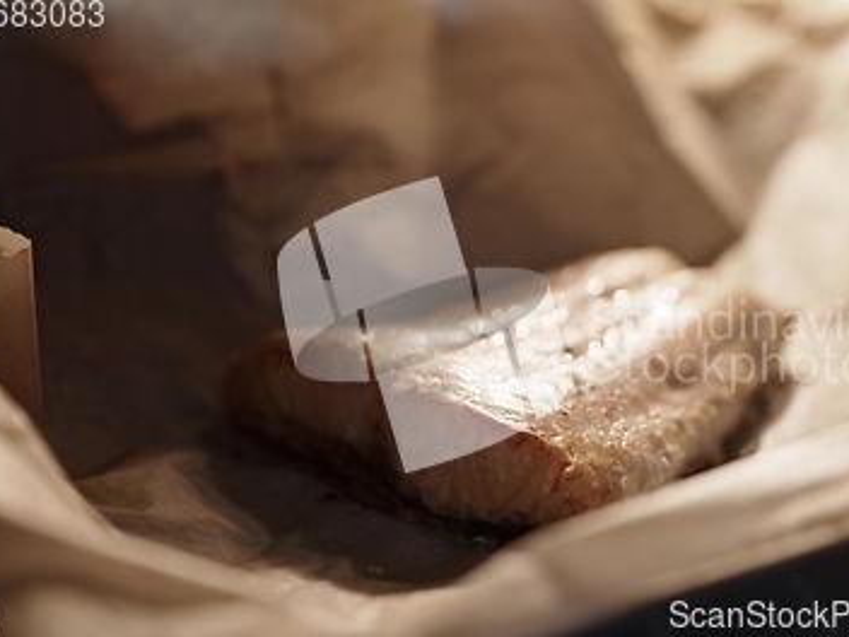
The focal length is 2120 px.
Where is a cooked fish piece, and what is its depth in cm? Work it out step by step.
Location: (582, 413)
Endpoints: (235, 418), (775, 355)
Apparent span = √((775 − 235)² + (418 − 355)²) = 544 px
Actual span ≈ 12.5 cm
Depth = focal length × actual span ÷ apparent span = 2120 × 12.5 ÷ 544 = 48.7 cm
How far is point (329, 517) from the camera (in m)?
0.477
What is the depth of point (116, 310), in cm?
55.2
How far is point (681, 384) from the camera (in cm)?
49.6
